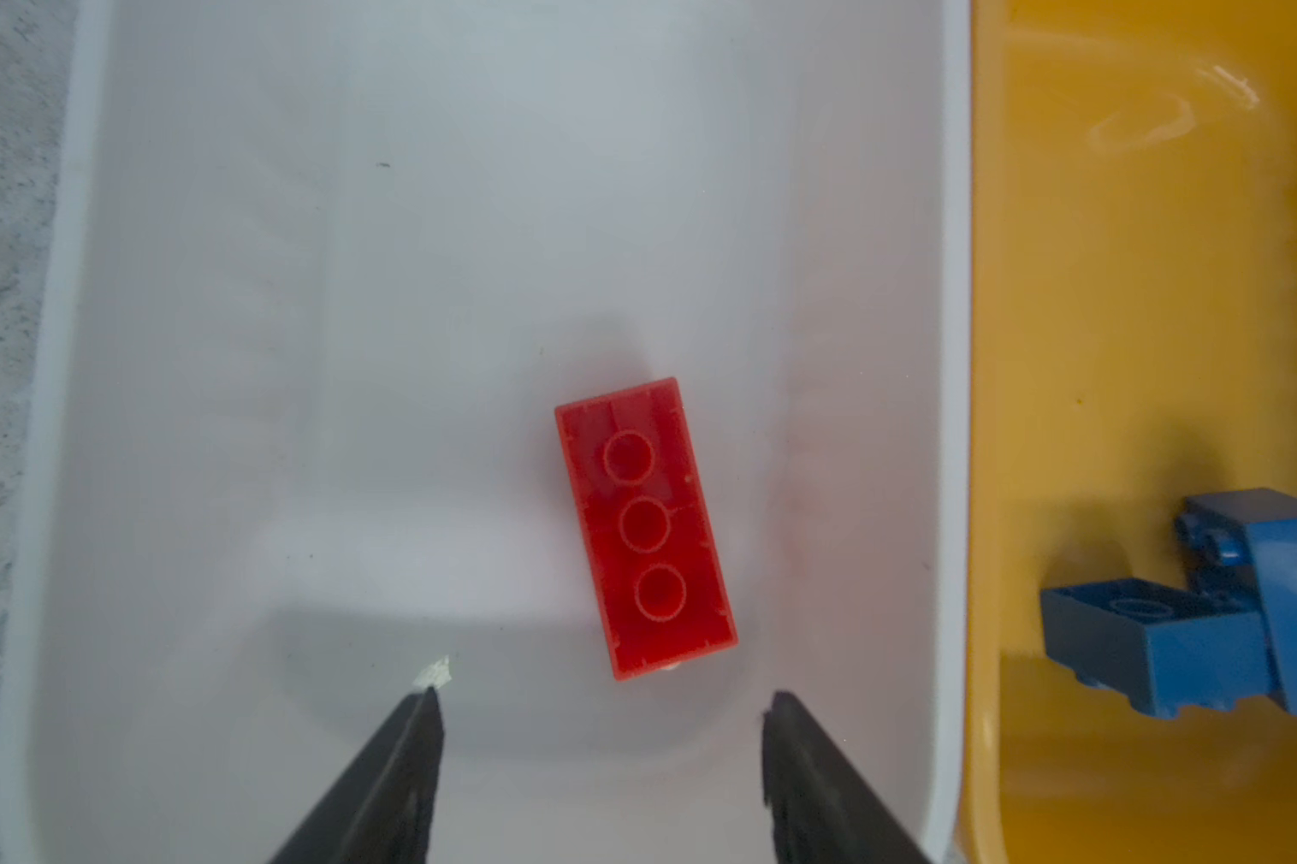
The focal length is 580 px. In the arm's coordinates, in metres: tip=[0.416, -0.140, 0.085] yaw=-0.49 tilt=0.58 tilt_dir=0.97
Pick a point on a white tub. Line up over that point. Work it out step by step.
White tub: at (58, 314)
Where the gripper would land: (577, 618)
Error right in the image ~ -0.090 m
Error up in the image ~ 0.064 m
Image right, in the arm's axes = (cos(yaw), sin(yaw)) = (cos(-0.49), sin(-0.49)) = (0.882, -0.471)
Image up, in the arm's axes = (-sin(yaw), cos(yaw)) = (0.471, 0.882)
Move = error right * image right + error up * image up = -0.090 * (0.882, -0.471) + 0.064 * (0.471, 0.882) = (-0.049, 0.099) m
Target = tip + move = (0.416, -0.140) + (-0.049, 0.099) = (0.367, -0.041) m
Distance to move = sqrt((-0.049)**2 + 0.099**2) = 0.110 m
Lined up to begin with (within 0.02 m)? 0.110 >= 0.02, so no
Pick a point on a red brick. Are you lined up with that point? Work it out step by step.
Red brick: at (644, 528)
Where the gripper would land: (577, 618)
Error right in the image ~ 0.015 m
Error up in the image ~ 0.025 m
Image right, in the arm's axes = (cos(yaw), sin(yaw)) = (cos(-0.49), sin(-0.49)) = (0.882, -0.471)
Image up, in the arm's axes = (-sin(yaw), cos(yaw)) = (0.471, 0.882)
Move = error right * image right + error up * image up = 0.015 * (0.882, -0.471) + 0.025 * (0.471, 0.882) = (0.025, 0.015) m
Target = tip + move = (0.416, -0.140) + (0.025, 0.015) = (0.441, -0.125) m
Distance to move = sqrt(0.025**2 + 0.015**2) = 0.029 m
Lined up (within 0.02 m)? 0.029 >= 0.02, so no
